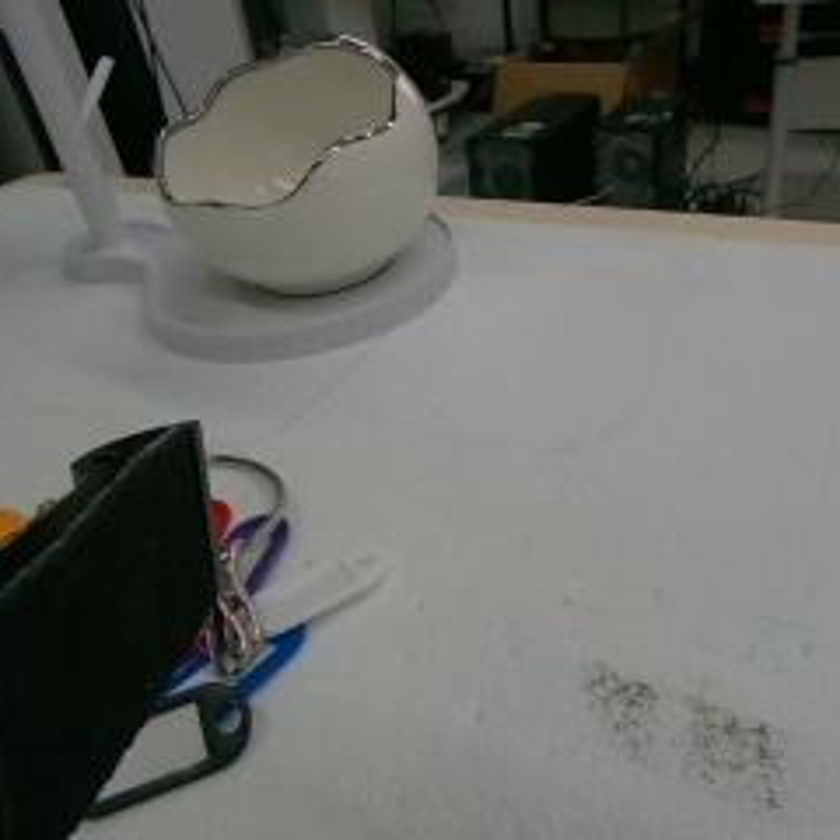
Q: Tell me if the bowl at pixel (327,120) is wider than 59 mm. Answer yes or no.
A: yes
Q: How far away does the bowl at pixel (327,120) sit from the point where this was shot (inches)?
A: It's about 15.9 in away.
